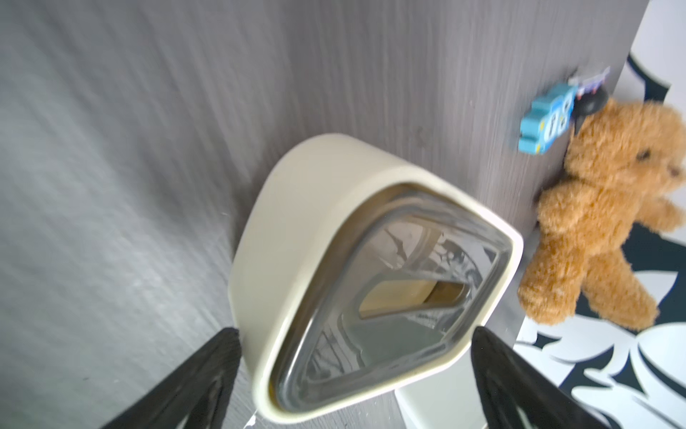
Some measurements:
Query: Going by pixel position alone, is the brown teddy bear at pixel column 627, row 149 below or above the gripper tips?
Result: Above.
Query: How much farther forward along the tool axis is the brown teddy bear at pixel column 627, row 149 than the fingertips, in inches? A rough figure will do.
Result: Approx. 9 inches.
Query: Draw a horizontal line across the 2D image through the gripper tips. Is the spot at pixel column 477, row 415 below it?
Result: Yes.
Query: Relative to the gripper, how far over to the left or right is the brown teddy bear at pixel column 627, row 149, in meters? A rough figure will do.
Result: Right 0.34 meters.
